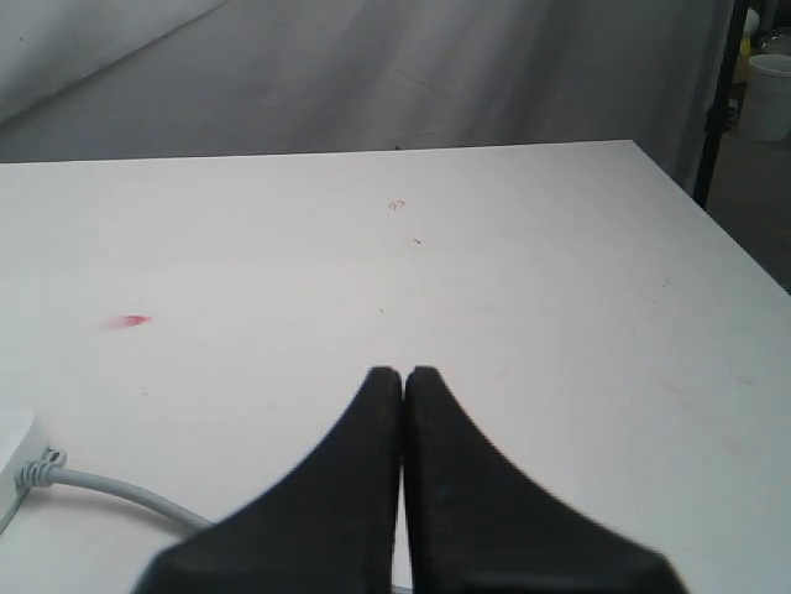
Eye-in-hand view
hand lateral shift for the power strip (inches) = left 7.1
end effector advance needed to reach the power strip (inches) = 6.1
